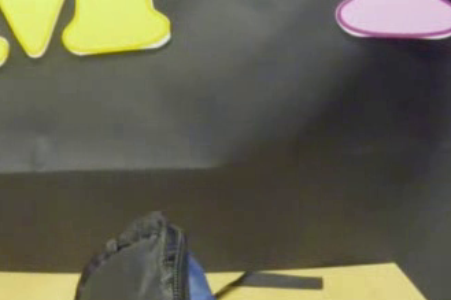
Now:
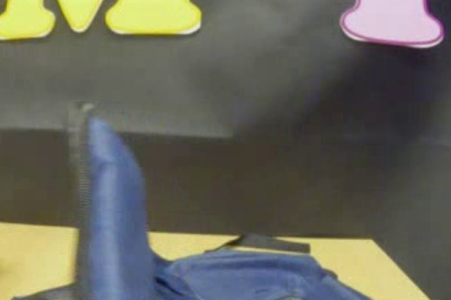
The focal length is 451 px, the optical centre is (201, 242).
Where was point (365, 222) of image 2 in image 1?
[384, 245]
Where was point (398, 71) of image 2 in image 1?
[410, 68]
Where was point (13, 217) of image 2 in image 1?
out of view
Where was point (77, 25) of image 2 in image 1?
[33, 50]
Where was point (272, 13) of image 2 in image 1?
[251, 11]
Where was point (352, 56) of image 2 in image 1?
[354, 55]
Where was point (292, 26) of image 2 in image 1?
[279, 25]
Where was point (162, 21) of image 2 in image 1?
[126, 35]
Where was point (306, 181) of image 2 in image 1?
[313, 206]
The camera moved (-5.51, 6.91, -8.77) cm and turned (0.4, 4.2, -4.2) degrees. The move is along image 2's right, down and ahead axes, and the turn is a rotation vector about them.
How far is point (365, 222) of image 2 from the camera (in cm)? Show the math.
Same point in image 1: (384, 245)
Lens distortion: too large to triangulate
Estimated depth ~ 73.1 cm
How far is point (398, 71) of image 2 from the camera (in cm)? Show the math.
Same point in image 1: (410, 68)
Lens distortion: too large to triangulate
Estimated depth ~ 59.8 cm
